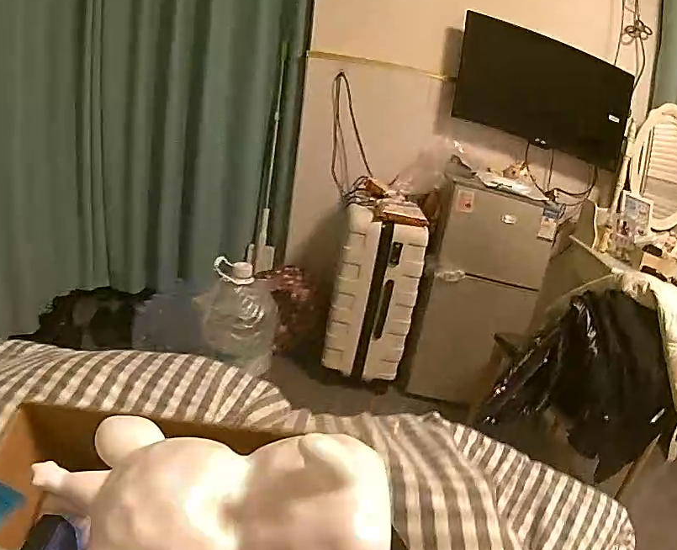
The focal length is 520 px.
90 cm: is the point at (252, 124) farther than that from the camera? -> yes
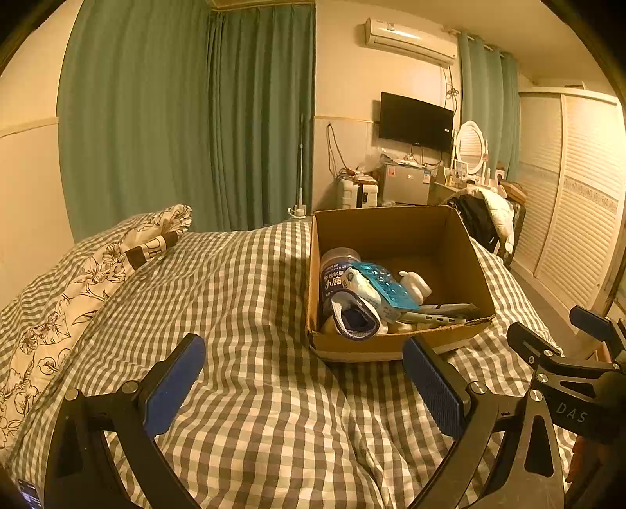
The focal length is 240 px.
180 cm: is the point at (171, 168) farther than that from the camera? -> no
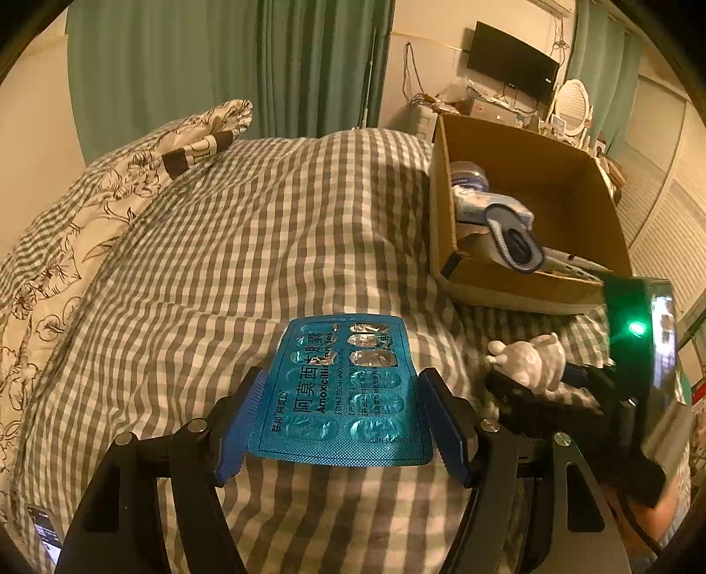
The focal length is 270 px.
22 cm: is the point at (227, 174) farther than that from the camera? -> yes
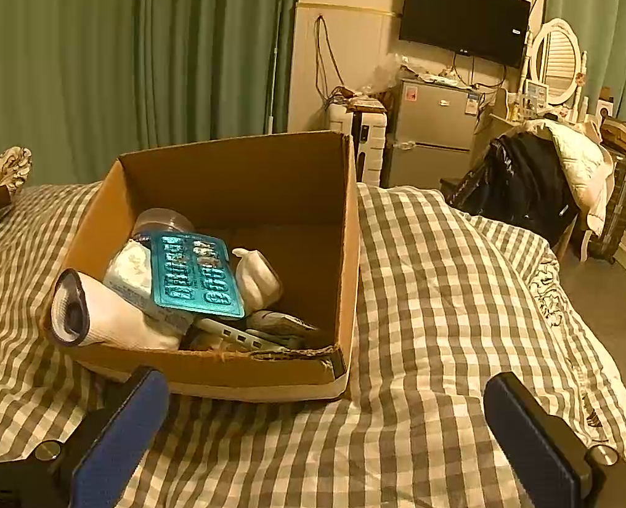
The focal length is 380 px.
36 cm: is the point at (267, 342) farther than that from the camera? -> no
